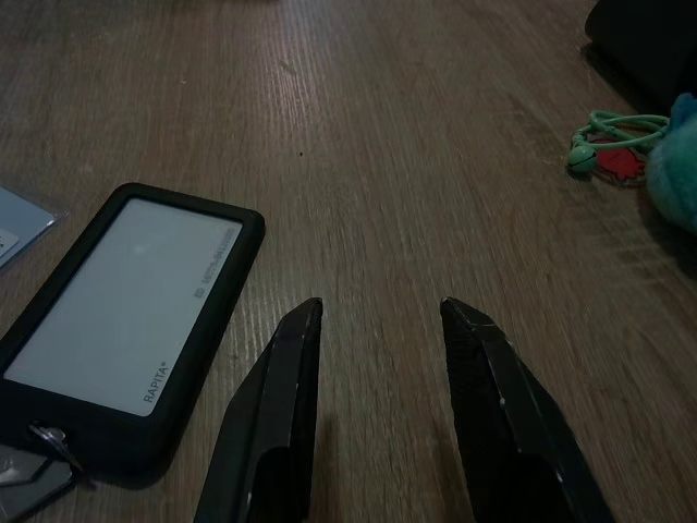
What's the as-the-crow-flies distance from the pale screen at pixel (120, 316) to the spot at (104, 291)?
Answer: 14 millimetres
What's the as-the-crow-flies distance from the spot at (96, 326) to the spot at (45, 343)?
Options: 32 millimetres | 17 millimetres
Answer: 17 millimetres
What's the as-the-crow-flies distance from the spot at (429, 408) to the spot at (363, 120)?
Options: 153 millimetres | 712 millimetres | 330 millimetres
Answer: 153 millimetres
What's the as-the-crow-flies distance from the spot at (587, 424) to the spot at (553, 344)?
Options: 30 millimetres | 65 millimetres
Answer: 30 millimetres
